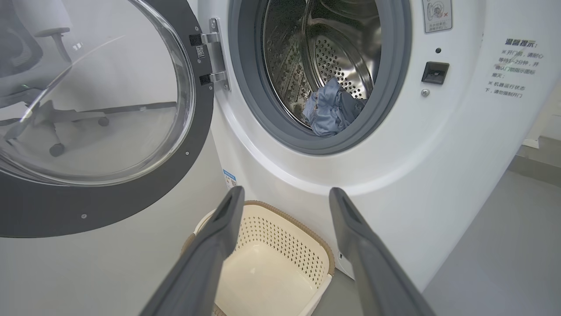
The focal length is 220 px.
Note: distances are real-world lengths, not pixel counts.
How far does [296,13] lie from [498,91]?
0.47 m

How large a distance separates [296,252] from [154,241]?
41.3 centimetres

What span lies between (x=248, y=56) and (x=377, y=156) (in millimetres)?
311

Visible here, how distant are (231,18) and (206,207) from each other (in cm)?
55.6

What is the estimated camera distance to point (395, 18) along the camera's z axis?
22.2 centimetres

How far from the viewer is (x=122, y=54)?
1.181 ft

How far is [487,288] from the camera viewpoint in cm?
43.1

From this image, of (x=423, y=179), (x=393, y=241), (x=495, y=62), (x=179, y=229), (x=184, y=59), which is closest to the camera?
(x=495, y=62)

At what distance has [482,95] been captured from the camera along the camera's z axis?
189 millimetres

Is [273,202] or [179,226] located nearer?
[273,202]

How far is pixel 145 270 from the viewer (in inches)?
20.97

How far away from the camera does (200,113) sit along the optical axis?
466mm

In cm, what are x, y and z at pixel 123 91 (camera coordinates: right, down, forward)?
(-28.4, -11.9, 38.3)

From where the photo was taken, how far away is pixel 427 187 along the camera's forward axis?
26.0 cm

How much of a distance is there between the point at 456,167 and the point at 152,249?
69.5 cm

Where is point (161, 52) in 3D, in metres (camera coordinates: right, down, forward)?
(-0.217, -0.194, 0.389)

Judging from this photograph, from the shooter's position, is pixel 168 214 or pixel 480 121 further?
pixel 168 214

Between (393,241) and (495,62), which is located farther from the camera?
(393,241)

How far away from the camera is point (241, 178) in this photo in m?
0.59

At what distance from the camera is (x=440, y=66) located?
0.21 metres

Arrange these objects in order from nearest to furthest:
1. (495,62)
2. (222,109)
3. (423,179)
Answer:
(495,62), (423,179), (222,109)

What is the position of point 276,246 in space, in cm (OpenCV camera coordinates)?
(-1.0, 22.6, 54.4)

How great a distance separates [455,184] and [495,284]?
1.353ft
